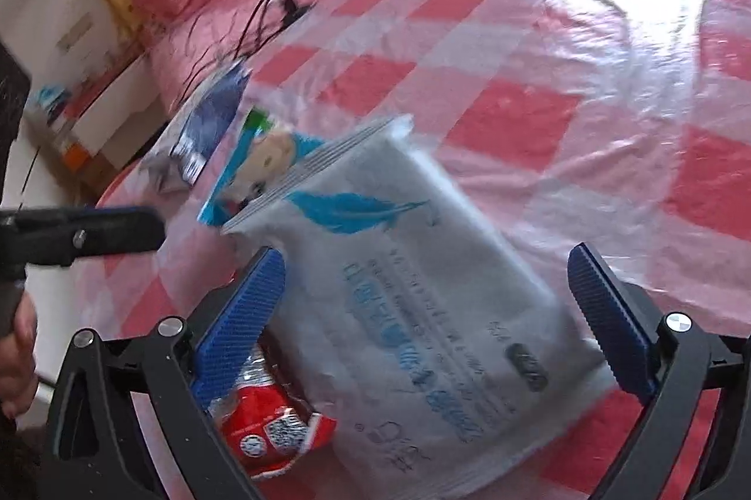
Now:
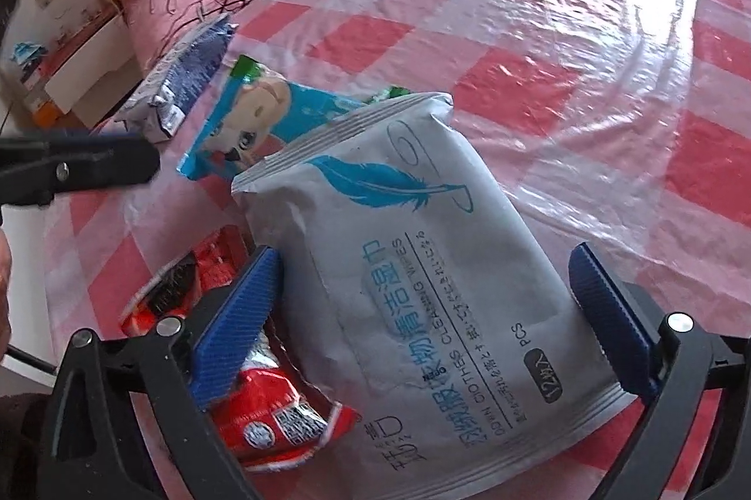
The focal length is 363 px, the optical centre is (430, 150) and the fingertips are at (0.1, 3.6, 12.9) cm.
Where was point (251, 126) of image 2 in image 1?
[262, 177]
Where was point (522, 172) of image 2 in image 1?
[521, 207]
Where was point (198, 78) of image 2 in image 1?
[215, 125]
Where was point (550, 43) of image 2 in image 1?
[550, 68]
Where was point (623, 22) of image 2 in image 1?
[625, 38]
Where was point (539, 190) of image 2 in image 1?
[538, 225]
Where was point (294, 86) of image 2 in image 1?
[298, 137]
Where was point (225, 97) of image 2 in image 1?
[239, 148]
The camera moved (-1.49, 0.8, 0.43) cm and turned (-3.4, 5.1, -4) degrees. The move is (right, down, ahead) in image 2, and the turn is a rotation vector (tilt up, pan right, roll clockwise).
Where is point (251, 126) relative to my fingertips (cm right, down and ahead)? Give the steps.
In image 1: (262, 177)
Lens distortion: noticeable, but triangulation still works here
With the camera's turn undone = (262, 177) rotated by (3.4, -5.1, 4) degrees = (221, 143)
Disparity in x = 221 - 251 = -30 px
Pixels from centre = 221 - 430 = -209 px
Depth = (focal length * move right - pixels from centre * move ahead) / disparity = (363 * (-1.49) - (-209) * 0.43) / (-30) = (-540.87 - (-89.87)) / (-30) = -451 / (-30) = 15.0 cm
Right of the camera ~ -8.1 cm
Down from the camera ~ -1.1 cm
From the fingertips = (right, down, depth) - fingertips = (-8.1, -1.1, 15.0) - (0.1, 3.6, 12.9) = (-8.2, -4.7, 2.1) cm
Between the fingers? no
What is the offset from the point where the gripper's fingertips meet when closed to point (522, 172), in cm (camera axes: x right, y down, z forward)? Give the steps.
In image 1: (521, 207)
Lens distortion: small
With the camera's turn undone = (521, 207) rotated by (3.4, -5.1, 4) degrees = (483, 189)
Disparity in x = 483 - 522 = -39 px
Pixels from centre = 483 - 430 = 53 px
Depth = (focal length * move right - pixels from centre * move ahead) / disparity = (363 * (-1.49) - 53 * 0.43) / (-39) = (-540.87 - 22.79) / (-39) = -563.66 / (-39) = 14.5 cm
Right of the camera = (x - centre x) * depth / focal length = (522 - 430) * 14.5 / 363 = 3.7 cm
Down from the camera = (y - centre y) * depth / focal length = (172 - 150) * 14.5 / 363 = 0.9 cm
From the fingertips = (right, down, depth) - fingertips = (3.7, 0.9, 14.5) - (0.1, 3.6, 12.9) = (3.6, -2.7, 1.6) cm
Between the fingers? no
